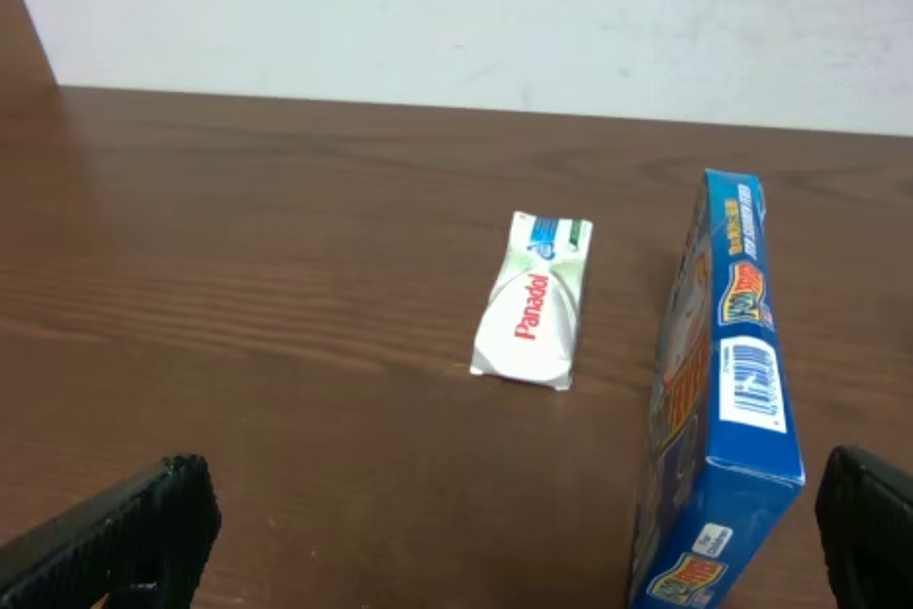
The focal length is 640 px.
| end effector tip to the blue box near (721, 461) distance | 9.2 centimetres. |
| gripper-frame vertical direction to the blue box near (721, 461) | Down. |
